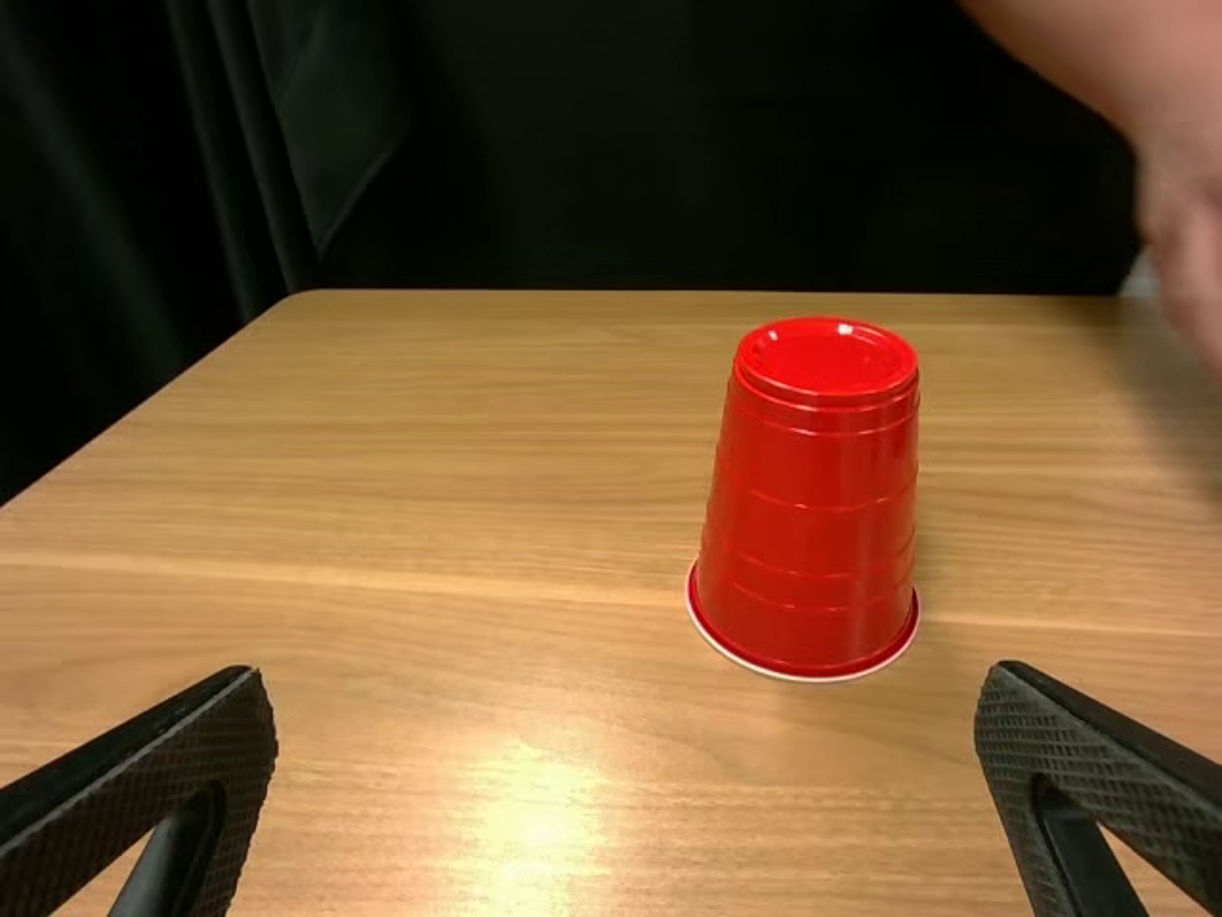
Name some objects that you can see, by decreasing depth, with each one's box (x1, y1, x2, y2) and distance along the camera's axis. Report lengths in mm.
black curtain: [0, 0, 1136, 499], 632 mm
red plastic cup: [687, 317, 920, 680], 255 mm

